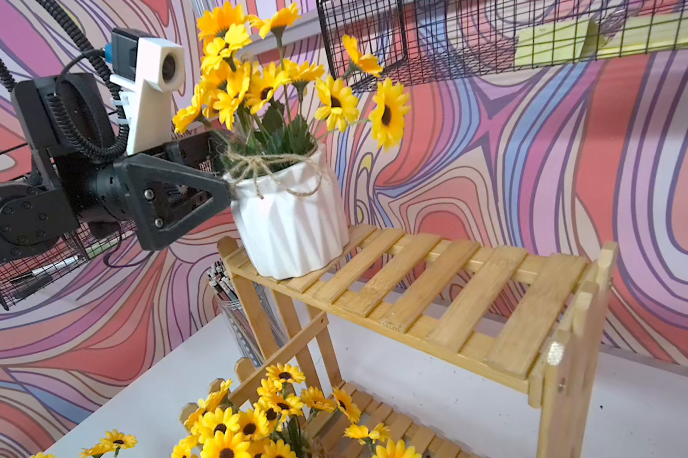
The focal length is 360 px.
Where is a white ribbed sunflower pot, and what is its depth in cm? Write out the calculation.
Position in the image: (293, 231)
Edge pixels: (241, 240), (341, 200)
Apparent span = √((341 - 241)² + (240 - 200)²) = 108 px
Actual span ≈ 8.8 cm
Distance from the camera = focal length × actual span / apparent span = 360 × 8.8 / 108 = 29.3 cm
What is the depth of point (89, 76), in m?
0.326
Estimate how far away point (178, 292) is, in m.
0.810
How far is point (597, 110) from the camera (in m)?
0.414
